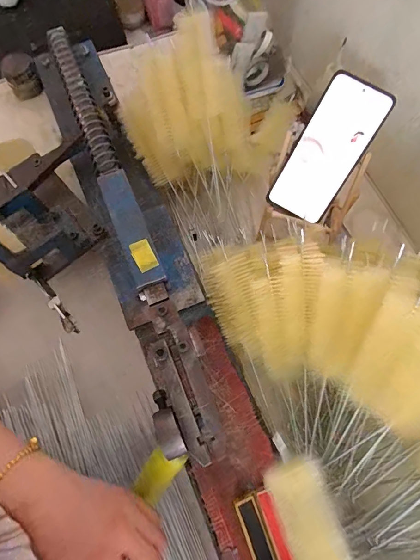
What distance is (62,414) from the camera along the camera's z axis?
41.6 cm

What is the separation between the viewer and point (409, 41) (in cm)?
38.8

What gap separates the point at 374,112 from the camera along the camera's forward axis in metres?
0.384

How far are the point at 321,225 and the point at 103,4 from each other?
814 mm

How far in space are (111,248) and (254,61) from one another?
14.37 inches

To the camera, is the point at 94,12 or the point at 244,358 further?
the point at 94,12

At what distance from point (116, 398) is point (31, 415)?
0.105 m

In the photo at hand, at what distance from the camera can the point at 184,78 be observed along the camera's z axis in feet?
1.396

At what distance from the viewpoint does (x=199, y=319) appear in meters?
0.412

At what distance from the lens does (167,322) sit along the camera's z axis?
0.310m

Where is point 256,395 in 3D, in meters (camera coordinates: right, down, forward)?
(0.053, 0.131, 0.385)

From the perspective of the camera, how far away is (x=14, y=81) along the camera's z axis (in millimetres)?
554

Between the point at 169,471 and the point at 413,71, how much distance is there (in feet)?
1.665

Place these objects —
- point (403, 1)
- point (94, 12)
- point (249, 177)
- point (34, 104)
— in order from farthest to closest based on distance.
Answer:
point (94, 12) → point (34, 104) → point (249, 177) → point (403, 1)

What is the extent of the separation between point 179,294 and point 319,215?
8.03 inches

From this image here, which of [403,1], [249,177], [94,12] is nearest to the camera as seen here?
[403,1]

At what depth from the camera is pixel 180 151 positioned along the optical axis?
44.1cm

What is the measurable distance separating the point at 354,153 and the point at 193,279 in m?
0.242

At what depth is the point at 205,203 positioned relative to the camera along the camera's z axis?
49.3 cm

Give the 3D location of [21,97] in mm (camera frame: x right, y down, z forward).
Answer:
(-316, -304, 568)

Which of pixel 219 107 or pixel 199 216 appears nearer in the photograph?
pixel 219 107

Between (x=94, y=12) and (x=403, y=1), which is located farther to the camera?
(x=94, y=12)

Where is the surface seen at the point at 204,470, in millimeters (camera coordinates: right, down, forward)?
(-6, 205, 363)
